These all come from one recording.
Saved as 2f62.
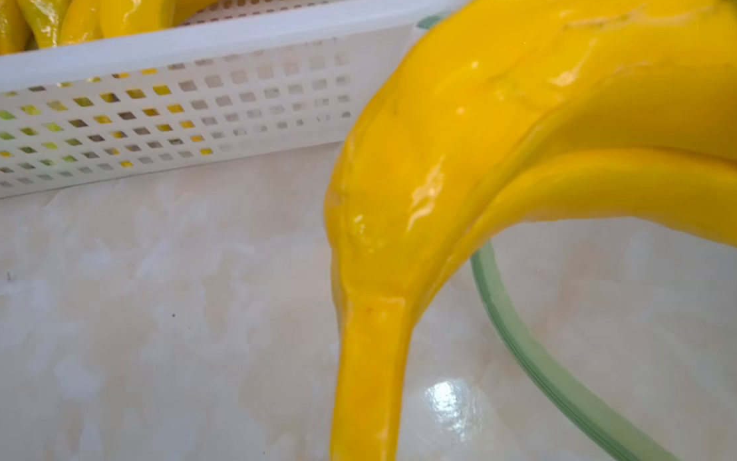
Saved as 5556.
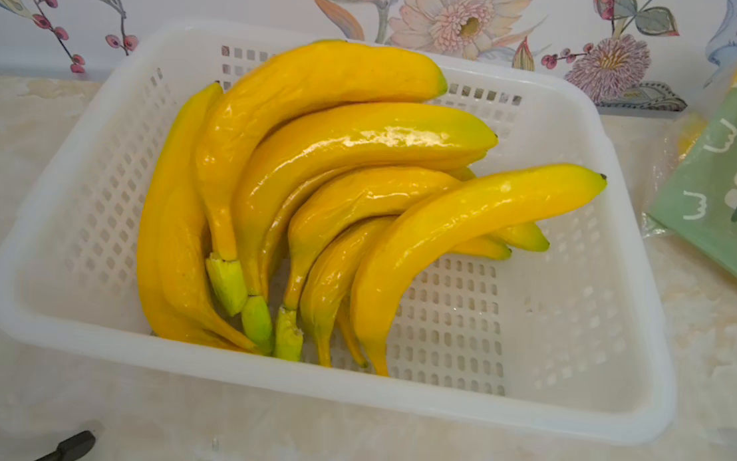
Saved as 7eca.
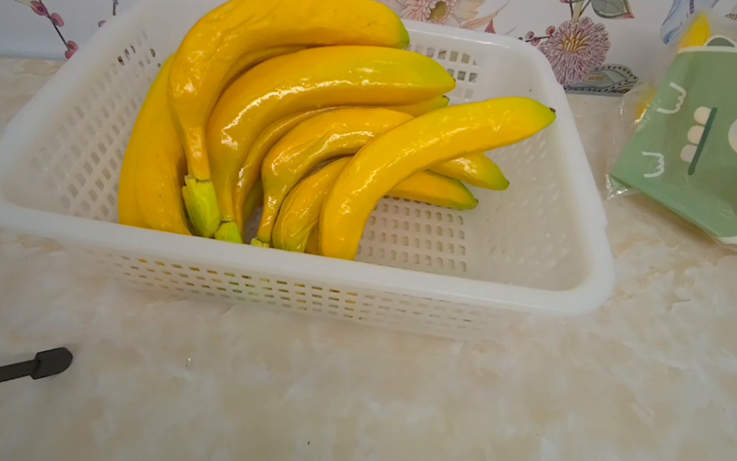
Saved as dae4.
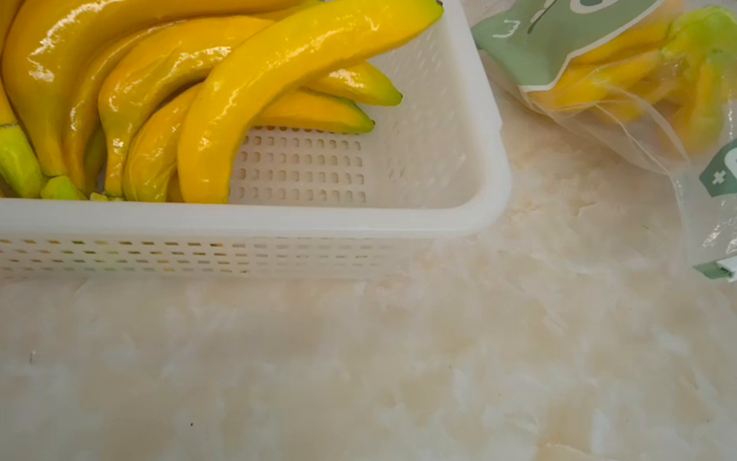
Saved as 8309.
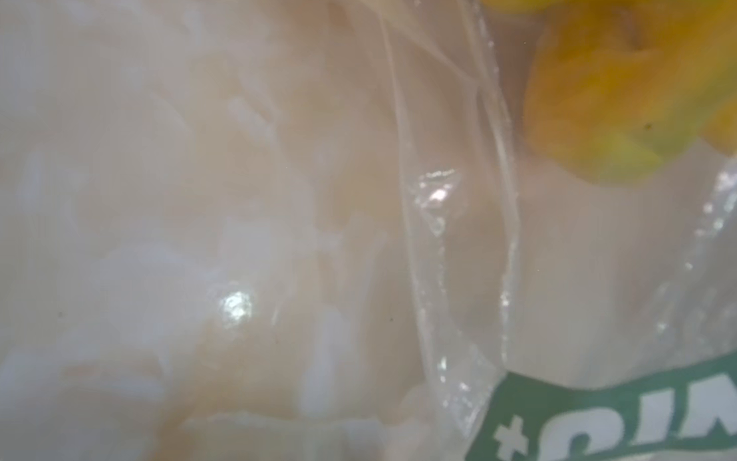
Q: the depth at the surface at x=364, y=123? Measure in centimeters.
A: 13
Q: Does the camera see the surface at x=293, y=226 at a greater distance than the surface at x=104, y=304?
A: yes
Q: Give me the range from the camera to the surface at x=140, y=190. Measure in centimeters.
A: 10
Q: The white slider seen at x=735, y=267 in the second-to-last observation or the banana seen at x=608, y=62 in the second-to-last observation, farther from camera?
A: banana
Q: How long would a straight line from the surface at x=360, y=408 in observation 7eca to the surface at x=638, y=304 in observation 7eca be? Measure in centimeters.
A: 24
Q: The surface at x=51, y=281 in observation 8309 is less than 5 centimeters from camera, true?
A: no
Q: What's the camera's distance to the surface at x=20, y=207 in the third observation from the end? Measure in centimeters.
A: 22
